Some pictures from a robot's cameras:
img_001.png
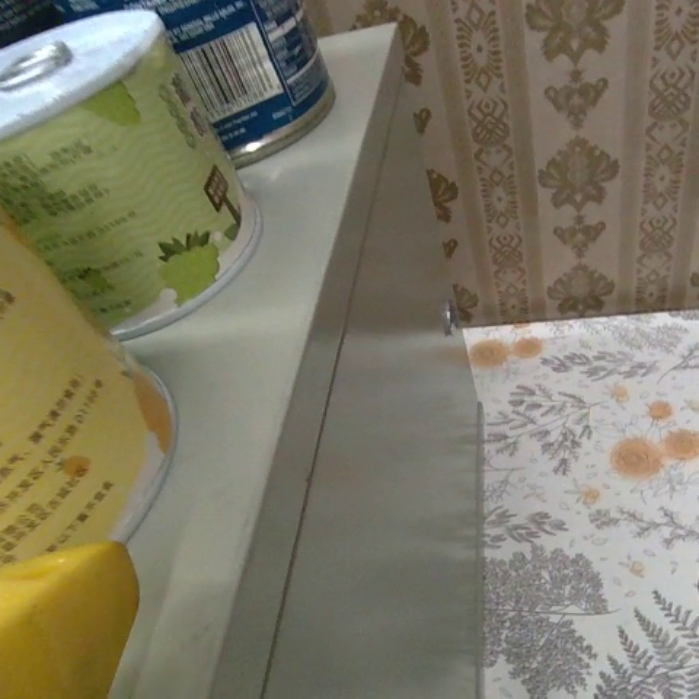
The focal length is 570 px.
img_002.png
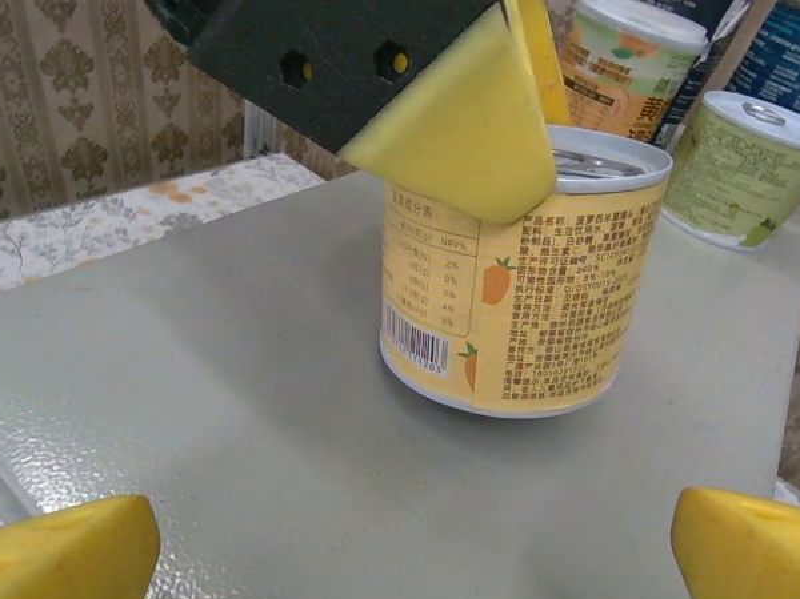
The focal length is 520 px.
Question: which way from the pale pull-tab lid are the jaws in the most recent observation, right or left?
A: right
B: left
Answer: B: left

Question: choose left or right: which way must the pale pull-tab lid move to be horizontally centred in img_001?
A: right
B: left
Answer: A: right

